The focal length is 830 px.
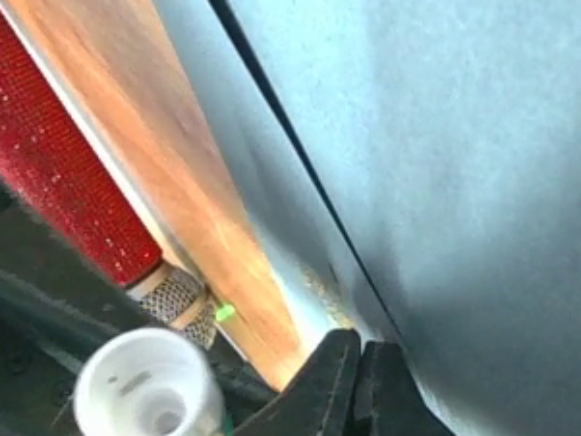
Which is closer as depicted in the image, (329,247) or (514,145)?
(514,145)

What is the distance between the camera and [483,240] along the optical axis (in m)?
0.10

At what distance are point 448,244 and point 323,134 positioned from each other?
0.091ft

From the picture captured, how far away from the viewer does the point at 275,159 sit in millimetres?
156

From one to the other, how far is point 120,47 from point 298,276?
6.9 centimetres

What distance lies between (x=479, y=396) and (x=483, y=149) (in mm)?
64

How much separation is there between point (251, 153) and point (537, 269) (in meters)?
0.08

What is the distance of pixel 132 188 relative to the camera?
1.199 ft

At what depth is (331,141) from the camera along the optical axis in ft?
0.41

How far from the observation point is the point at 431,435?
9.3 cm

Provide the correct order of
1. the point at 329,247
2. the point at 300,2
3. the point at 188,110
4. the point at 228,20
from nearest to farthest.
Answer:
1. the point at 300,2
2. the point at 228,20
3. the point at 329,247
4. the point at 188,110

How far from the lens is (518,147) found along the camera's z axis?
8.2 centimetres

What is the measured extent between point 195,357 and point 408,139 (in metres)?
0.05

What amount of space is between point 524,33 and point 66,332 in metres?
0.12

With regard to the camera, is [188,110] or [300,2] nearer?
[300,2]

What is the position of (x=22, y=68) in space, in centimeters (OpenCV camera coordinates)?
(-10.5, -6.0, 34.9)

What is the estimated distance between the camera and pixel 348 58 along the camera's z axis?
105 mm

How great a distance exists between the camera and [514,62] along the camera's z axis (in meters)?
0.07

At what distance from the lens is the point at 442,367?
145 mm

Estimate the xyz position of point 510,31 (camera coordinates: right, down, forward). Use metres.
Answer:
(0.020, -0.017, 0.072)

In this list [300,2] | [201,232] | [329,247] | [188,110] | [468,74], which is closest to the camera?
[468,74]

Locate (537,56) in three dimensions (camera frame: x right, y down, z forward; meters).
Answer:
(0.022, -0.014, 0.071)
